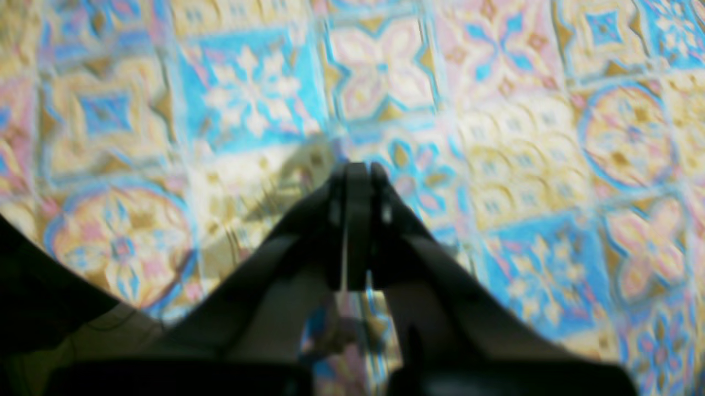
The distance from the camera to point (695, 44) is 225 millimetres.
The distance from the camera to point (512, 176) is 206 millimetres.
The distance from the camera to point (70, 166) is 191 millimetres.
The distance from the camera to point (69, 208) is 189 millimetres.
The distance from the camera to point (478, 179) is 204 millimetres.
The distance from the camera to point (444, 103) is 208 millimetres.
